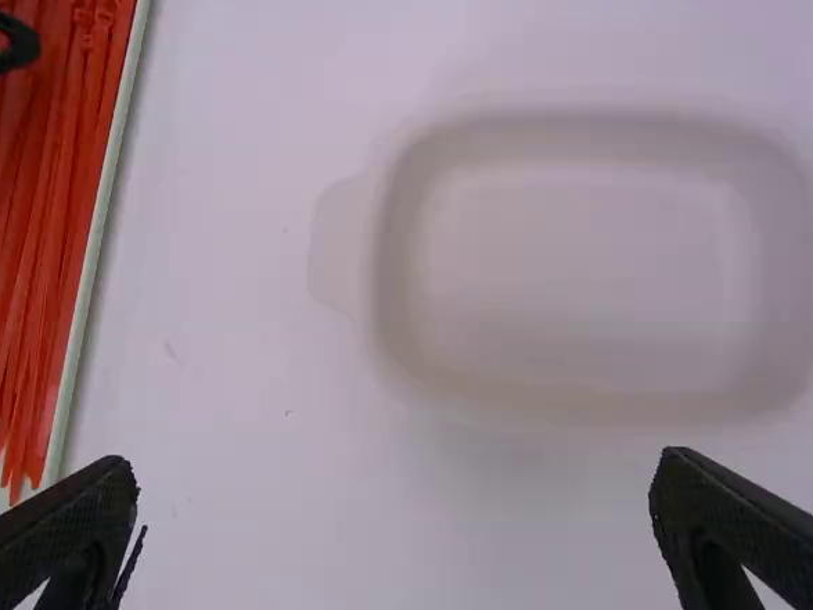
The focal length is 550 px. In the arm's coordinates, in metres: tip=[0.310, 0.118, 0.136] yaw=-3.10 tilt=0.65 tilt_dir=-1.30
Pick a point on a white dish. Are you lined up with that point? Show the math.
White dish: pixel (593, 271)
Spot straight below the gripper: (459, 417)
Error right in the image ≈ 0.067 m
Error up in the image ≈ 0.069 m
Image right, in the arm's axes = (cos(yaw), sin(yaw)) = (cos(-3.10), sin(-3.10)) = (-0.999, -0.042)
Image up, in the arm's axes = (-sin(yaw), cos(yaw)) = (0.042, -0.999)
Move = error right × image right + error up × image up = 0.067 × (-0.999, -0.042) + 0.069 × (0.042, -0.999) = (-0.064, -0.072) m
Goal = tip + move = (0.310, 0.118) + (-0.064, -0.072) = (0.246, 0.046) m
Distance to move = √((-0.064)² + (-0.072)²) = 0.096 m
Lined up (within 0.02 m)? 0.096 ≥ 0.02, so no
